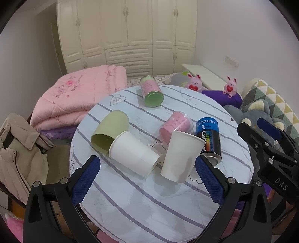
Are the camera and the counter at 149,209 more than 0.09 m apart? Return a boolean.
True

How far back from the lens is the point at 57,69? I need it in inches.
92.7 in.

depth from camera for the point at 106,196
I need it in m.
0.190 m.

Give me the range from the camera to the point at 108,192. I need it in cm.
19.8 cm.

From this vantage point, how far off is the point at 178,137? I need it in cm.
19.5 cm.

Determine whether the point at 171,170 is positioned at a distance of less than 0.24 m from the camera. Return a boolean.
True

